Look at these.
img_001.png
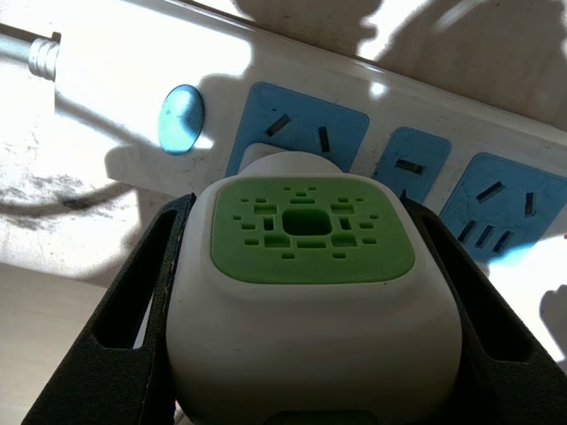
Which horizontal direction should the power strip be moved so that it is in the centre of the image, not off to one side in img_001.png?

left

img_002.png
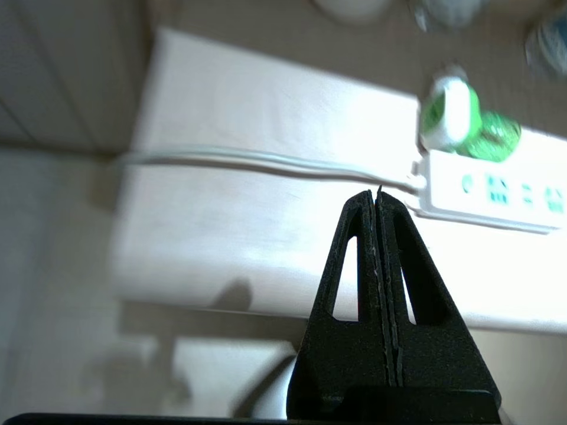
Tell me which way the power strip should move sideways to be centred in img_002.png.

left

